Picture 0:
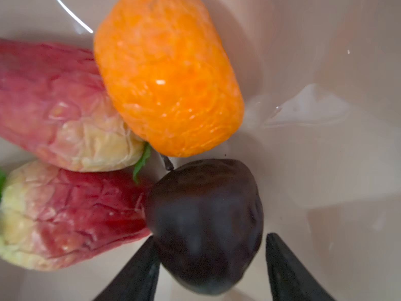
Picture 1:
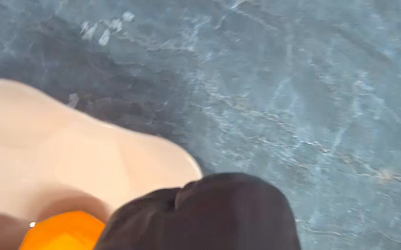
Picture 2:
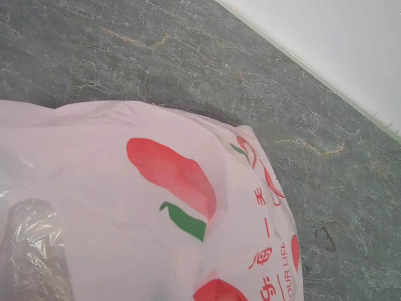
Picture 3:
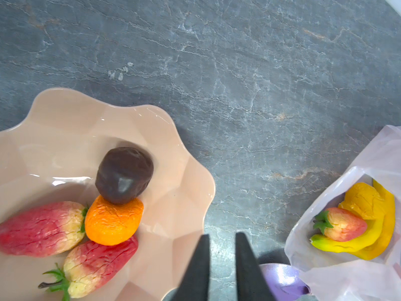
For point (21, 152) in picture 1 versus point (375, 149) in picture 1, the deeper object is point (375, 149) in picture 1.
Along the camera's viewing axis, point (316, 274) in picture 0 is 15 centimeters out.
